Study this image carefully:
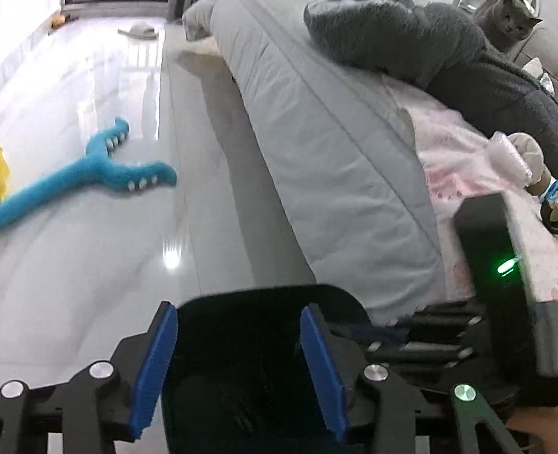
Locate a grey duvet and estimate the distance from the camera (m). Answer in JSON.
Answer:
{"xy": [324, 136], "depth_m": 0.420}

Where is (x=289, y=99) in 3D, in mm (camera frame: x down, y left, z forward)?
(-210, -21, 498)

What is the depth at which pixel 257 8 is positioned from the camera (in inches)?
26.07

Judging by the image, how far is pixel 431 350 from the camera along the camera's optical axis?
0.504 ft

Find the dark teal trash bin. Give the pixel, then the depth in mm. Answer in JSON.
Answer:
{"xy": [272, 295], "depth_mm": 317}

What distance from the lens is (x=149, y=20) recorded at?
145.9 cm

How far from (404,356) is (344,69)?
38.3cm

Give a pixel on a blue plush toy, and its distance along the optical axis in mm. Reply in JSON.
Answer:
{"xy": [96, 176], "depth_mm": 636}

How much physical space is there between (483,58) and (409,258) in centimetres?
36.3

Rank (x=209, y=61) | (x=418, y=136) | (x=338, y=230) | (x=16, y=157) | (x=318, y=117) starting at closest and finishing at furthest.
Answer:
(x=418, y=136) → (x=338, y=230) → (x=318, y=117) → (x=16, y=157) → (x=209, y=61)

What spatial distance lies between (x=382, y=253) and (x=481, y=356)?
0.200 m

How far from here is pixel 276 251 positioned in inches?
27.48

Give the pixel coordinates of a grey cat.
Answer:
(507, 19)

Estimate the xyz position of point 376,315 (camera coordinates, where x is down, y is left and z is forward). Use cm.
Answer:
(9.3, -10.6, 32.2)

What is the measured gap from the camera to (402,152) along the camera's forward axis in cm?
31.5

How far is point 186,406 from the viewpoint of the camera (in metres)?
0.418

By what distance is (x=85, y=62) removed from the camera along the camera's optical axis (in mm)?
998

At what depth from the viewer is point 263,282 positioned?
0.638 m

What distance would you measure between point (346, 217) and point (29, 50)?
5.074 feet

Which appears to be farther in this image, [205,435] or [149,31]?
[149,31]

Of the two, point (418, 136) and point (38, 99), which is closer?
point (418, 136)
